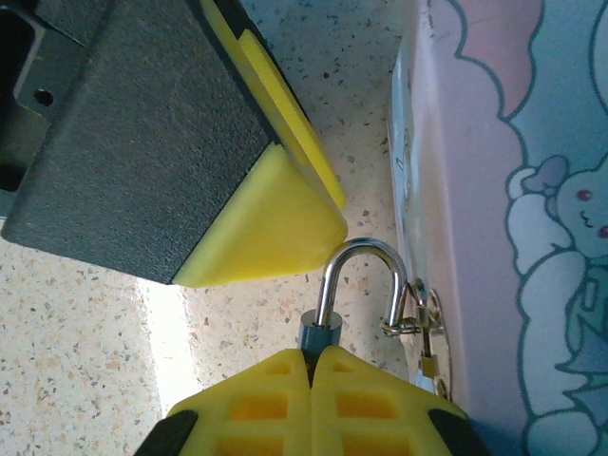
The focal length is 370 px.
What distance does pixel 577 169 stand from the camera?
6.1cm

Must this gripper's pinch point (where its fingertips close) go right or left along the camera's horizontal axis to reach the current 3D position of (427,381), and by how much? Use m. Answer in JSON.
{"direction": "right", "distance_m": 0.026}

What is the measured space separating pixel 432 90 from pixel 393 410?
0.059m

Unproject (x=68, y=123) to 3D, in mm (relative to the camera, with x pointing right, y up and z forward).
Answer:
(-39, 18, 60)

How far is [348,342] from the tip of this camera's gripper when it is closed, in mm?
50

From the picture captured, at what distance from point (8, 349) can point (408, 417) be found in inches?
6.96

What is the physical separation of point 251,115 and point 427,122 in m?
0.035

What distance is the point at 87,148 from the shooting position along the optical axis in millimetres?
62

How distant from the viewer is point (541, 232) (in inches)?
2.40

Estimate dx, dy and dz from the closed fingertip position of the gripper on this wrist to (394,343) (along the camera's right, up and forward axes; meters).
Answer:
(0.032, -0.007, 0.045)

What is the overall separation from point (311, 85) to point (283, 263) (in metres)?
0.092

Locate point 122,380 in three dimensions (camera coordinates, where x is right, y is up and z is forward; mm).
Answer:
(-75, -61, 151)

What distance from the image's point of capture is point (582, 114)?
0.063m

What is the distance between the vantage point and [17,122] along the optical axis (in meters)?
0.071

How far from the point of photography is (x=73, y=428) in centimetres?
15.3

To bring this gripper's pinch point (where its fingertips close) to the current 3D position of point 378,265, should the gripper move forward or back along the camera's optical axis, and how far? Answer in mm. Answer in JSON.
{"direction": "forward", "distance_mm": 47}

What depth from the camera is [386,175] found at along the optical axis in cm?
14.2

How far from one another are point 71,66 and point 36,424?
16.1cm

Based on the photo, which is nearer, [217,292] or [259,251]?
[259,251]

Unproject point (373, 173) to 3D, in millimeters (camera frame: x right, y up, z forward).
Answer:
(26, 22, 143)

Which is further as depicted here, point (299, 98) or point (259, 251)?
point (299, 98)

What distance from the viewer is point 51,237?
0.068 meters

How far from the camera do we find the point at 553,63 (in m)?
0.065
